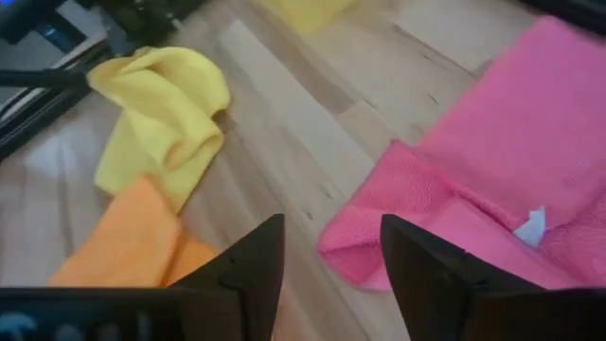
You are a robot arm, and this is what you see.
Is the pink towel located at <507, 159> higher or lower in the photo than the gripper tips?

Higher

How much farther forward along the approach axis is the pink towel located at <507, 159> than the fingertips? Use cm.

Approx. 14.8 centimeters

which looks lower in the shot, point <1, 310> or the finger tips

Point <1, 310>

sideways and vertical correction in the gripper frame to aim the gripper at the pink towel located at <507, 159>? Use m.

Right: 0.161 meters, then down: 0.024 meters

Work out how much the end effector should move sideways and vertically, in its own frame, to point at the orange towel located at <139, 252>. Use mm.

Left: 192 millimeters, then down: 146 millimeters

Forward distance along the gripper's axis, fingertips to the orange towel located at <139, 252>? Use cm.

Approx. 18.9 centimeters

